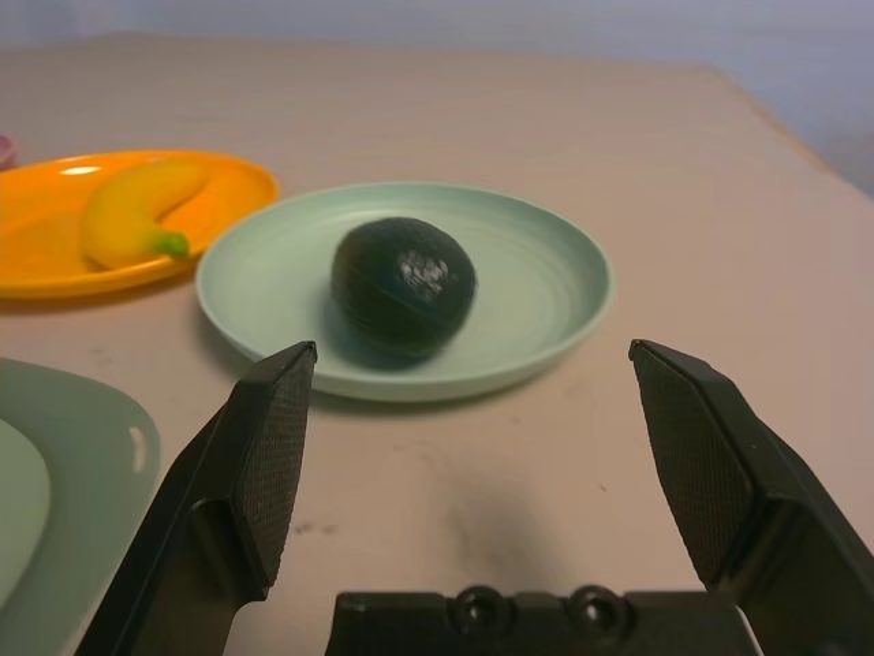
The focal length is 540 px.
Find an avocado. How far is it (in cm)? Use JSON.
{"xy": [402, 286], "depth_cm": 18.9}
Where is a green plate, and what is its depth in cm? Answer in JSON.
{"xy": [548, 294], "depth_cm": 24.8}
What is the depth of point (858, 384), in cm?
21.7
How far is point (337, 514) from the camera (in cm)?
16.4
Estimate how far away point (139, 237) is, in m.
0.256
